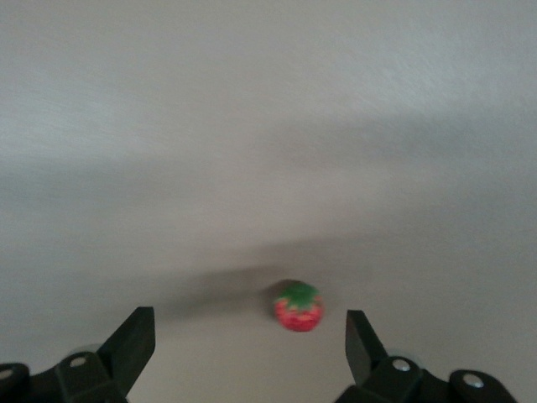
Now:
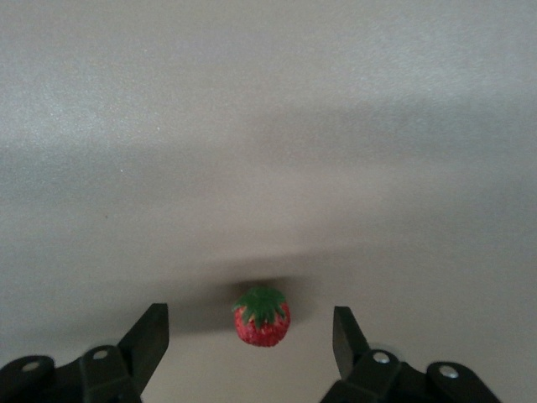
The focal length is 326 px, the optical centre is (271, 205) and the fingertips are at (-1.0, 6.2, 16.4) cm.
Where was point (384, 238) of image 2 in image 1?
[390, 232]
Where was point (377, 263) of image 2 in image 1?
[383, 256]
